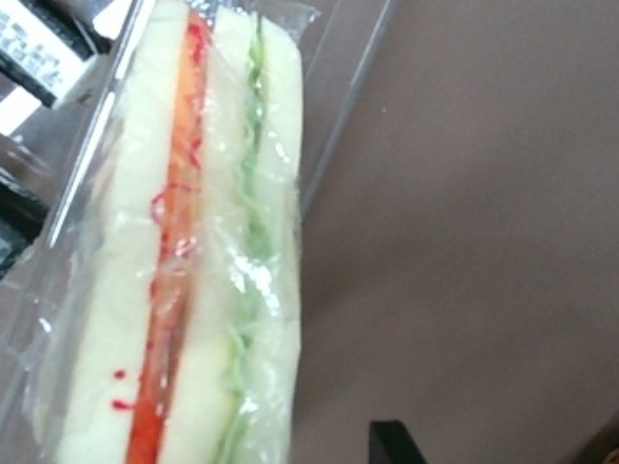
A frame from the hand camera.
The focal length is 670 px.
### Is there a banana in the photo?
No, there isn't.

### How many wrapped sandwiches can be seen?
There is one wrapped sandwich.

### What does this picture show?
A plastic-wrapped sandwich with red and green fillings sits in a clear container on a brownish surface, with some black-and-white items beside it.

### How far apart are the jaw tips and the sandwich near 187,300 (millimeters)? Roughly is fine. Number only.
35

